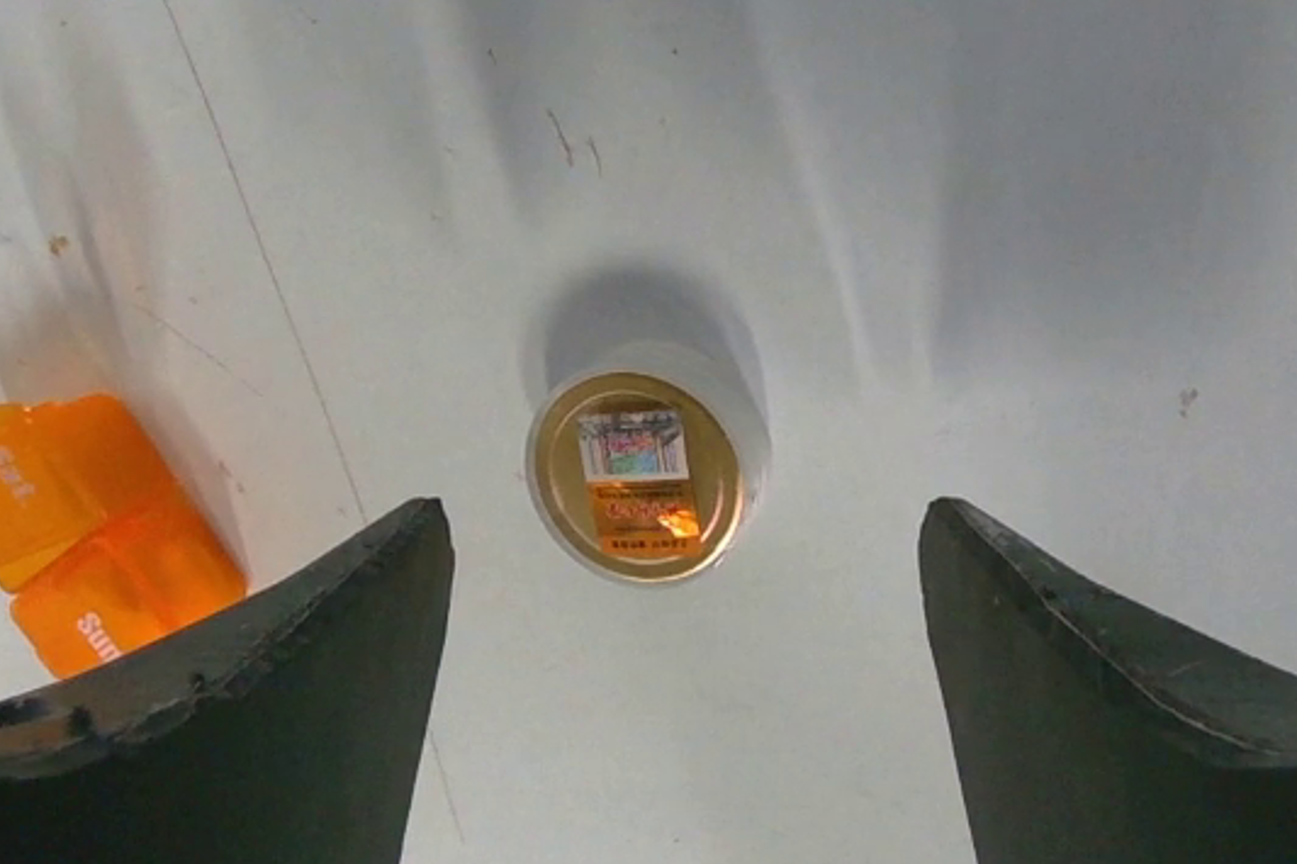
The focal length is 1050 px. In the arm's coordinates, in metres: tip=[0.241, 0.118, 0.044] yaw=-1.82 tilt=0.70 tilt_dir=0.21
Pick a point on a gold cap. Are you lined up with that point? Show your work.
Gold cap: pixel (636, 475)
Going straight down, the gripper lands at: (730, 477)
Gap right in the image ≈ -0.015 m
Gap up in the image ≈ -0.001 m
Image right, in the arm's axes = (cos(yaw), sin(yaw)) = (cos(-1.82), sin(-1.82)) = (-0.247, -0.969)
Image up, in the arm's axes = (-sin(yaw), cos(yaw)) = (0.969, -0.247)
Move = gap right * image right + gap up * image up = -0.015 * (-0.247, -0.969) + (-0.001) * (0.969, -0.247) = (0.003, 0.015) m
Goal = tip + move = (0.241, 0.118) + (0.003, 0.015) = (0.244, 0.133) m
Distance to move = sqrt(0.003^2 + 0.015^2) = 0.015 m
Lined up (within 0.02 m)? 0.015 < 0.02, so yes
